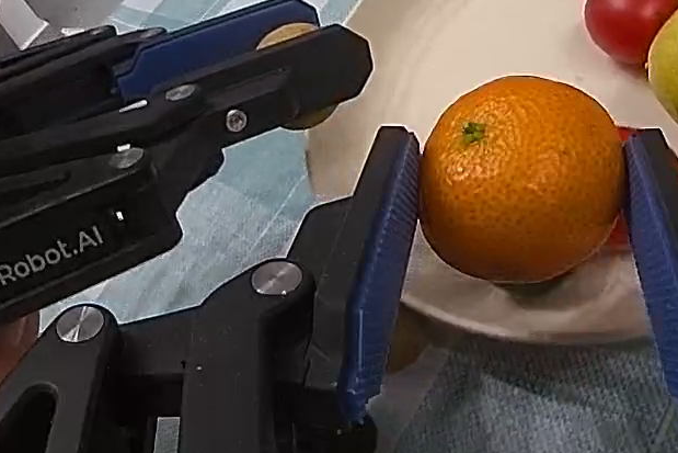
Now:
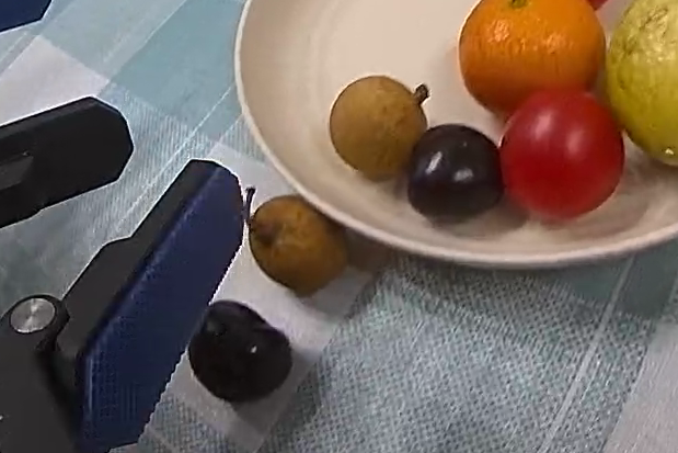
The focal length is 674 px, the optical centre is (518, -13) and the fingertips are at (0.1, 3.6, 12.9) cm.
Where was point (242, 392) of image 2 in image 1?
out of view
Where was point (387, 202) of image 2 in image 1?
[461, 281]
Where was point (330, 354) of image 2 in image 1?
[410, 437]
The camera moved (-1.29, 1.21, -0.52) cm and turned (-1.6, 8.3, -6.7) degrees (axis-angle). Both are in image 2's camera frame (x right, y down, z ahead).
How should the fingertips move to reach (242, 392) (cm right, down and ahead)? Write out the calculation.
Match in image 1: out of view, so can't triangulate
Depth by eye ≈ 12.9 cm
Right of the camera ≈ -6.6 cm
Down from the camera ≈ 9.6 cm
From the fingertips = (right, down, depth) − fingertips = (-6.6, 9.6, 12.9) − (0.1, 3.6, 12.9) = (-6.7, 6.0, 0.0) cm
Between the fingers? no
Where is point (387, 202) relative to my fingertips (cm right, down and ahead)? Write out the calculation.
Match in image 1: (461, 281)
Lens distortion: significant, but it mostly cancels in the depth
With the camera's turn undone = (461, 281) rotated by (1.6, -8.3, 6.7) degrees = (328, 252)
Shift in x = 328 − 387 = -59 px
Pixels from centre = 328 − 518 = -190 px
Depth = (focal length × move right − pixels from centre × move ahead) ÷ shift = (674 × (-1.29) − (-190) × (-0.52)) ÷ (-59) = (-869.46 − 98.8) ÷ (-59) = -968.26 ÷ (-59) = 16.4 cm
Right of the camera ≈ -3.4 cm
Down from the camera ≈ 5.5 cm
From the fingertips = (right, down, depth) − fingertips = (-3.4, 5.5, 16.4) − (0.1, 3.6, 12.9) = (-3.5, 1.9, 3.5) cm
Between the fingers? no
